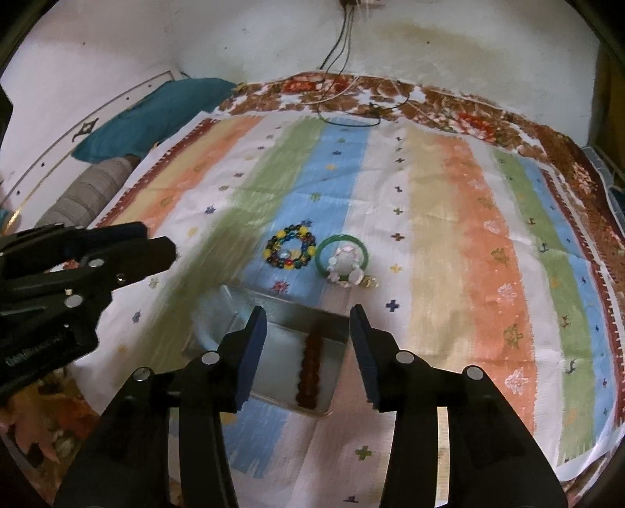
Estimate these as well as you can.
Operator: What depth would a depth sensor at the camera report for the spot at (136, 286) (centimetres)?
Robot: About 31cm
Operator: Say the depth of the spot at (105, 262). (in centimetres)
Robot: About 7cm
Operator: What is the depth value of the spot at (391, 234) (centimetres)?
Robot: About 35cm
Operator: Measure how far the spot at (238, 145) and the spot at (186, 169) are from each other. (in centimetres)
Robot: About 15cm
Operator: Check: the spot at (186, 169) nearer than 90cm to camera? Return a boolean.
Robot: True
